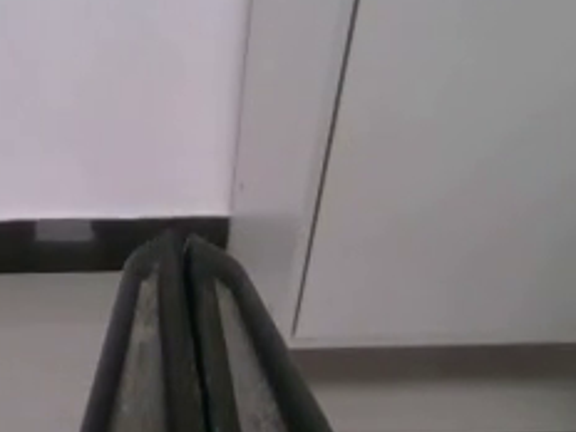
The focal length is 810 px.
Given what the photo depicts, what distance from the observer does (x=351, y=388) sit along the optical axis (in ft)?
2.602

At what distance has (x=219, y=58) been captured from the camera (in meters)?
0.802

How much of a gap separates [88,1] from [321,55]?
0.301 metres

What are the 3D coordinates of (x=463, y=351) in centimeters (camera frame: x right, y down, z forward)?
(16.5, 13.3, 83.3)

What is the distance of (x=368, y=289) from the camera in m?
0.648

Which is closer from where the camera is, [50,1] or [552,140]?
[552,140]

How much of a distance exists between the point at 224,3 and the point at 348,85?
282 mm

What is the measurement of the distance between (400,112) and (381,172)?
45 millimetres

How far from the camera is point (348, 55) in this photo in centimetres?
52.3

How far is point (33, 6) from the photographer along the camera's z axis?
73.1cm

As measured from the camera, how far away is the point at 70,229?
86.4 centimetres

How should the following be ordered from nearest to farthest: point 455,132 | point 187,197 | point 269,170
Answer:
1. point 455,132
2. point 269,170
3. point 187,197

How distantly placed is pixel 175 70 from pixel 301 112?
0.252 m

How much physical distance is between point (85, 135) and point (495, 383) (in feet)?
1.550

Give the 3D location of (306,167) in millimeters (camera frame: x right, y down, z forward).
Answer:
(9, -33, 580)

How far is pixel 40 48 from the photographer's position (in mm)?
754

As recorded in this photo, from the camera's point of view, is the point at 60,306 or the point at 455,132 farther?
the point at 60,306

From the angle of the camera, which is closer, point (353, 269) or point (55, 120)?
point (353, 269)

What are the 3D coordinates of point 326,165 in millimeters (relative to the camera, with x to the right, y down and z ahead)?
(22, -33, 570)

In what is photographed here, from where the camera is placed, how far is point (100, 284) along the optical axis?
2.881 ft

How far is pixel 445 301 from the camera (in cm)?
67.5

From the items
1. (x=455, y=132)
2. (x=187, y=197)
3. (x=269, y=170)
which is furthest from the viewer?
(x=187, y=197)

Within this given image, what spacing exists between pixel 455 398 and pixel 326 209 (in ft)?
1.040
